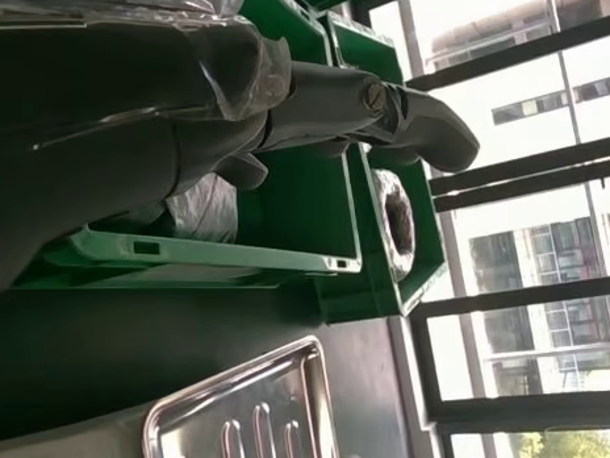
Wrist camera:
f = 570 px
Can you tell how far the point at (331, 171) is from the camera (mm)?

639 mm

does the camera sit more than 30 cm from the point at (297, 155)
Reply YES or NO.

YES

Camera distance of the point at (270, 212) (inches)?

26.1 in

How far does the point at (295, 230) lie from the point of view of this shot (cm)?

65.1 cm

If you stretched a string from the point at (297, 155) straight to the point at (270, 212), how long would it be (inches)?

2.8 in

